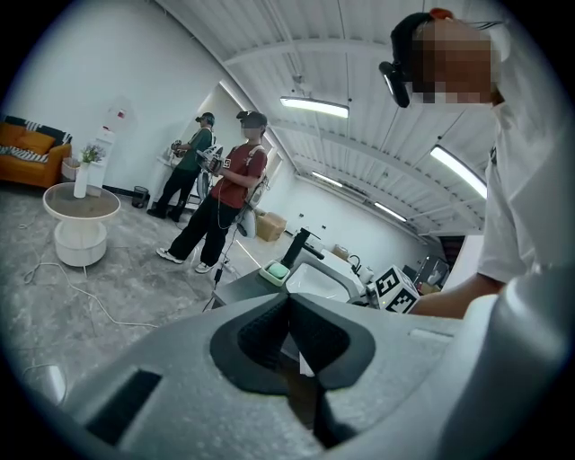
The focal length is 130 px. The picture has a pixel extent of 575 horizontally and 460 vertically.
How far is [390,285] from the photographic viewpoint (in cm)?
21.4

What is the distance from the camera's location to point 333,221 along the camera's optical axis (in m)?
4.810

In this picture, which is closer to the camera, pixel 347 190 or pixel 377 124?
pixel 377 124

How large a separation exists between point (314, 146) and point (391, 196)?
2.840 m

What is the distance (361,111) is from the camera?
1.648 metres

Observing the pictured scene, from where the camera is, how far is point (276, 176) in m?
5.148

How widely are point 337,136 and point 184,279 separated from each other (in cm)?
362.8

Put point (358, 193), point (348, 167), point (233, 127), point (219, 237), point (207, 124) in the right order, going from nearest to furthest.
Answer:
point (219, 237) < point (207, 124) < point (233, 127) < point (348, 167) < point (358, 193)

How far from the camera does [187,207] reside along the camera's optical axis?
229.1cm

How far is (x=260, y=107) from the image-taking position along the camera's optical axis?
258.4 centimetres

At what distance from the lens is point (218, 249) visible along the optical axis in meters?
1.238

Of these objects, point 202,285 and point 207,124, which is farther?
point 207,124

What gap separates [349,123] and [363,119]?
312mm

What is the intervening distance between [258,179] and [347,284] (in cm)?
100.9

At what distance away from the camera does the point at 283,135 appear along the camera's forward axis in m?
3.750

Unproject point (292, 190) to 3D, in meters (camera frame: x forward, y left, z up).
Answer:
(5.112, -0.156, 1.394)

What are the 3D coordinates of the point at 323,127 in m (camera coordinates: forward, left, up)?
(2.565, -0.788, 2.202)
